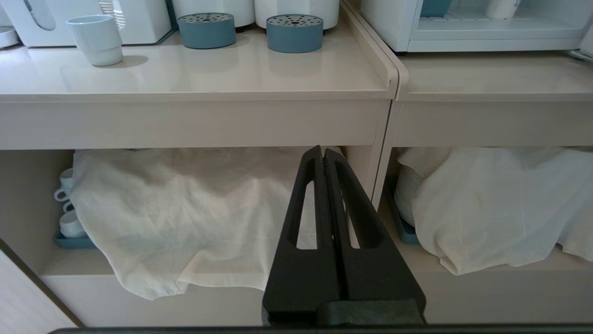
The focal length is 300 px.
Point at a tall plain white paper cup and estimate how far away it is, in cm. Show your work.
Location: (95, 31)
Edges: (77, 46), (118, 33)
Span in the image = √((118 - 77)² + (46 - 33)²) = 43 px
True span ≈ 7.3 cm
Distance from the camera = focal length · true span / span in the image = 300 · 7.3 / 43 = 50.9 cm
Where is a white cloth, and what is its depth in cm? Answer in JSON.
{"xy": [179, 207], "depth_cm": 74.6}
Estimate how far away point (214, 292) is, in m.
0.79
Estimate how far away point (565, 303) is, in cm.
87.7
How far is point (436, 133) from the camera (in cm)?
51.3
